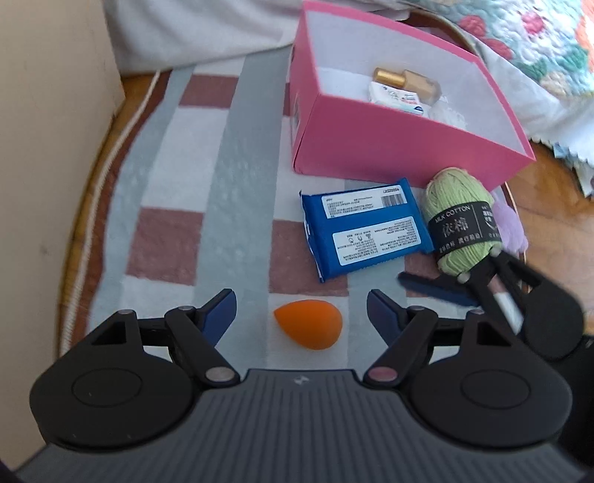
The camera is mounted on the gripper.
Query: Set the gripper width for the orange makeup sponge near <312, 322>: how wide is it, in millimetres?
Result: 48 millimetres
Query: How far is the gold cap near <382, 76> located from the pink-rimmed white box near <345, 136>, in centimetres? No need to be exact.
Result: 21 centimetres
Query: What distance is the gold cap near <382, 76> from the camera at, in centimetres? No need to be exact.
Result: 35 centimetres
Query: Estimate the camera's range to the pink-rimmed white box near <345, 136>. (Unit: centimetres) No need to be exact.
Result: 22 centimetres
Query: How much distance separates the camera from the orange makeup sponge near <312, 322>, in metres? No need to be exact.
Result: 0.20 metres
